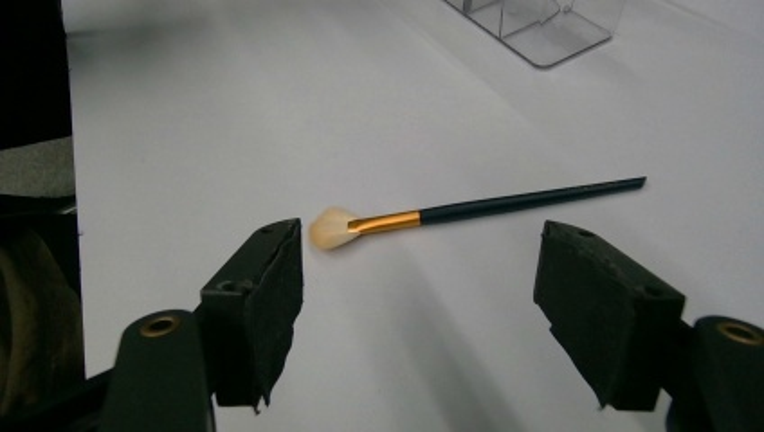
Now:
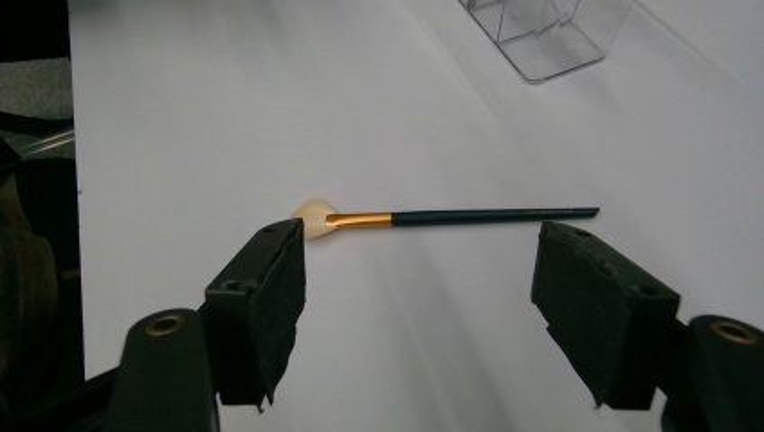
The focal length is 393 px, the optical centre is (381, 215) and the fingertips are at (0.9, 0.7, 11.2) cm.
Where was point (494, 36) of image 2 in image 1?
[495, 33]
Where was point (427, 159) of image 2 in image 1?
[447, 153]
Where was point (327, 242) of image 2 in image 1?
[350, 249]
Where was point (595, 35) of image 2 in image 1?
[598, 18]
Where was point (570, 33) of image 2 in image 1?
[572, 19]
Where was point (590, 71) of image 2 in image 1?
[600, 51]
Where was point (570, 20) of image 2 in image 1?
[570, 9]
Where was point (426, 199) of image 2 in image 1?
[452, 193]
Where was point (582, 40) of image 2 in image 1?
[586, 24]
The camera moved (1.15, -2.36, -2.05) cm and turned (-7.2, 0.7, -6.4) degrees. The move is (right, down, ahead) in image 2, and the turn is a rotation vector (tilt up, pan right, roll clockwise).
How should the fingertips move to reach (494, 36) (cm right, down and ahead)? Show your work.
Same point in image 1: (495, 33)
Lens distortion: small
Corrected for the turn = (495, 33) rotated by (7.2, -0.7, 6.4) degrees = (521, -15)
Disparity in y = -15 - 36 = -51 px
Pixels from centre = -15 - 215 = -230 px
Depth = (focal length × move down - pixels from centre × move ahead) / disparity = (393 × (-2.36) - (-230) × (-2.05)) / (-51) = (-927.48 - 471.5) / (-51) = -1398.98 / (-51) = 27.4 cm
Right of the camera = (x - centre x) × depth / focal length = (494 - 381) × 27.4 / 393 = 7.9 cm
Down from the camera = (y - centre y) × depth / focal length = (36 - 215) × 27.4 / 393 = -12.5 cm
Offset = (right, down, depth) - fingertips = (7.9, -12.5, 27.4) - (0.9, 0.7, 11.2) = (7.0, -13.2, 16.2) cm
Between the fingers? no
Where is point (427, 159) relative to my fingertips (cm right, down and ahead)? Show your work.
Same point in image 1: (447, 153)
Lens distortion: small
Corrected for the turn = (447, 153) rotated by (7.2, -0.7, 6.4) degrees = (453, 109)
Disparity in y = 109 - 159 = -50 px
Pixels from centre = 109 - 215 = -106 px
Depth = (focal length × move down - pixels from centre × move ahead) / disparity = (393 × (-2.36) - (-106) × (-2.05)) / (-50) = (-927.48 - 217.3) / (-50) = -1144.78 / (-50) = 22.9 cm
Right of the camera = (x - centre x) × depth / focal length = (427 - 381) × 22.9 / 393 = 2.7 cm
Down from the camera = (y - centre y) × depth / focal length = (159 - 215) × 22.9 / 393 = -3.3 cm
Offset = (right, down, depth) - fingertips = (2.7, -3.3, 22.9) - (0.9, 0.7, 11.2) = (1.8, -4.0, 11.7) cm
Between the fingers? no
